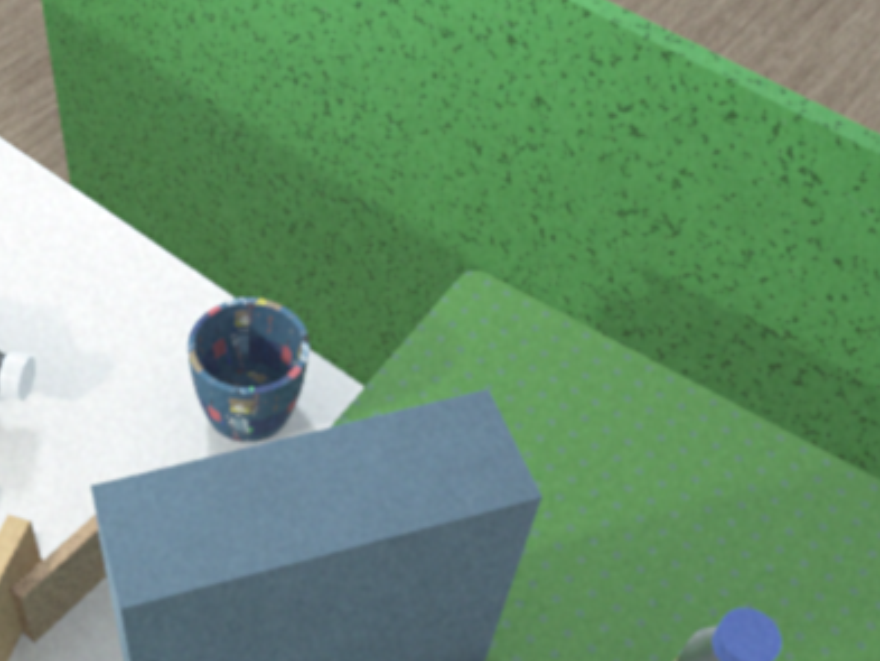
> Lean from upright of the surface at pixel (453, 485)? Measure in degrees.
90
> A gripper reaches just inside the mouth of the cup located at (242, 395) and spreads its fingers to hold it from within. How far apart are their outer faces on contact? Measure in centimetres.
6.9
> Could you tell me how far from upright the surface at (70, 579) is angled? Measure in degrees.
0
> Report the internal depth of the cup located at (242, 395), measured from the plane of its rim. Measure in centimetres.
6.3
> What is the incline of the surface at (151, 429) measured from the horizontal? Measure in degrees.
0
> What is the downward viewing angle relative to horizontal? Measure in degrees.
50
